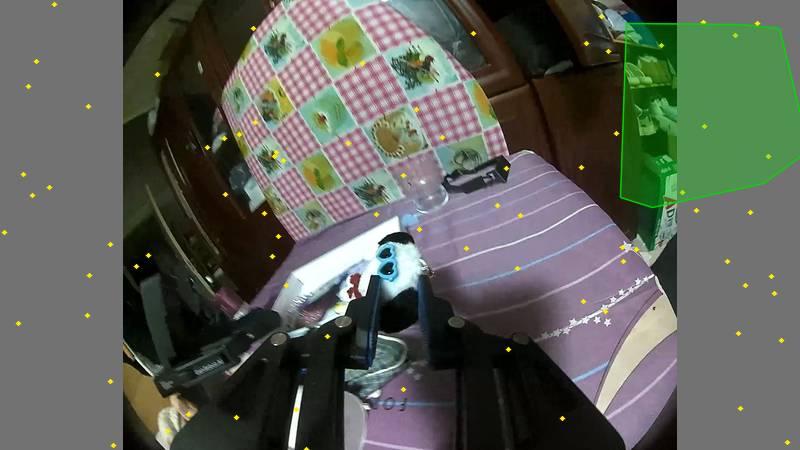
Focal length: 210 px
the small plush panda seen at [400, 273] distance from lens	11 centimetres
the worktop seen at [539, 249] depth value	19 centimetres
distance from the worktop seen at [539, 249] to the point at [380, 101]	40 centimetres
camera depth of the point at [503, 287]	19 centimetres
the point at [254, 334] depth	14 centimetres
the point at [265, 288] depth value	58 centimetres
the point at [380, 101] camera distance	39 centimetres
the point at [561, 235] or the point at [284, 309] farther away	the point at [284, 309]
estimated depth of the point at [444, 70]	33 centimetres
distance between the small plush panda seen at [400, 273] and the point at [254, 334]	15 centimetres
